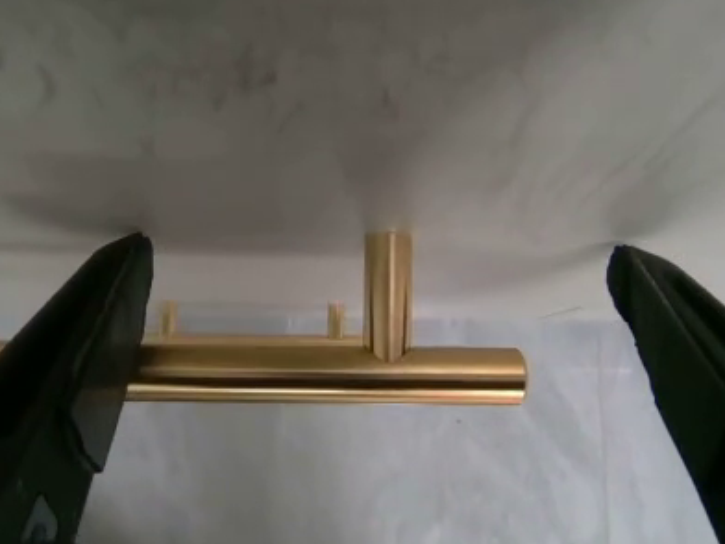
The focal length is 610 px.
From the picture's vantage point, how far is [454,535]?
0.520 metres

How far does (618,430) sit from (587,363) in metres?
0.065

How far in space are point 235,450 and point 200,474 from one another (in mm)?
36

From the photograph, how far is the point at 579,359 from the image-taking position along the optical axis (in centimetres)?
54.9

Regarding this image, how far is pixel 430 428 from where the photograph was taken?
53.3cm

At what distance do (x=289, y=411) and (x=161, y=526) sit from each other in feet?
0.473

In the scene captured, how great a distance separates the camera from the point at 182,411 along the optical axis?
51.9 cm

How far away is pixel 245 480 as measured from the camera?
514 millimetres

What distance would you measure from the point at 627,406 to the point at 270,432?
0.321 meters

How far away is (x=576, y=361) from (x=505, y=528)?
0.160 meters

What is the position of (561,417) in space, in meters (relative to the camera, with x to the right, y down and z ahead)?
(0.177, 0.130, 0.542)

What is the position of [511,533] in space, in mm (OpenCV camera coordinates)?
(129, 228, 524)

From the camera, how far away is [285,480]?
516 mm

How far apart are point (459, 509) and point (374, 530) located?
76mm

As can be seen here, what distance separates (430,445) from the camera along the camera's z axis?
0.531 metres

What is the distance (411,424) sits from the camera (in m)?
0.532

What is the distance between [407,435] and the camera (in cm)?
53.0

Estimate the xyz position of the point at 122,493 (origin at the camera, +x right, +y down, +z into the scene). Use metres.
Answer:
(-0.205, 0.189, 0.504)
